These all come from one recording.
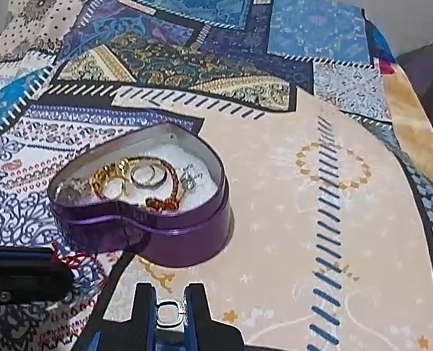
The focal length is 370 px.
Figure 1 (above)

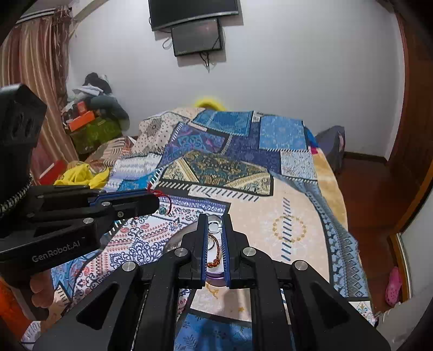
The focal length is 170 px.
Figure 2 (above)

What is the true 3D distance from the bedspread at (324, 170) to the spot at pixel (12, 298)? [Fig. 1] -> Just about 0.197 metres.
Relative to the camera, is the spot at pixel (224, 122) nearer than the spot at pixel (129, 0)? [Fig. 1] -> yes
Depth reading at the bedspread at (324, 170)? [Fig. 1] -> 0.238 metres or so.
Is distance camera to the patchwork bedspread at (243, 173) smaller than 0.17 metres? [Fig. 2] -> no
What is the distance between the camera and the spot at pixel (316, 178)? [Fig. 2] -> I'd say 0.454 metres.
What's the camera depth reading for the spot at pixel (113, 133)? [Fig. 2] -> Approximately 1.518 metres.
